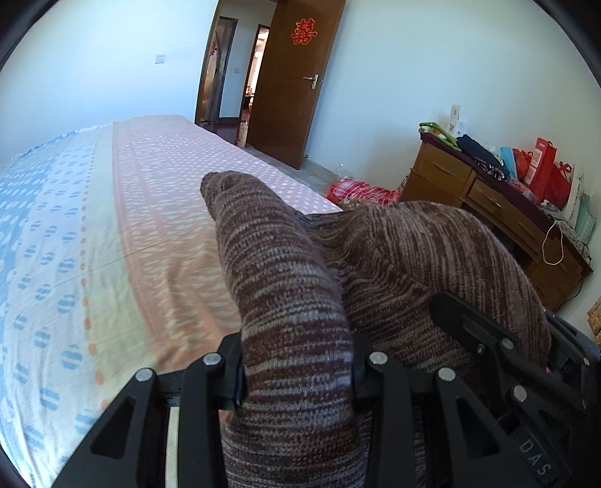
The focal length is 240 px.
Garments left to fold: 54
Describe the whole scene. A gripper holds a brown and grey striped knitted item in a bedroom with pale walls. A bed with a patterned, pastel cover is on the left, and a wooden piece of furniture with drawers and assorted items on top stands on the right. An open door at the back has a red decoration on it.
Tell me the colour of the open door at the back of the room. The open door is brown.
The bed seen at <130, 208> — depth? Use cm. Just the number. 28.4
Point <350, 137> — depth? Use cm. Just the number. 189.9
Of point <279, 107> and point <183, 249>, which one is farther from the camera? point <279, 107>
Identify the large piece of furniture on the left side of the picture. It is a bed with a patterned cover.
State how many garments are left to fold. There are 54 garments left to fold.
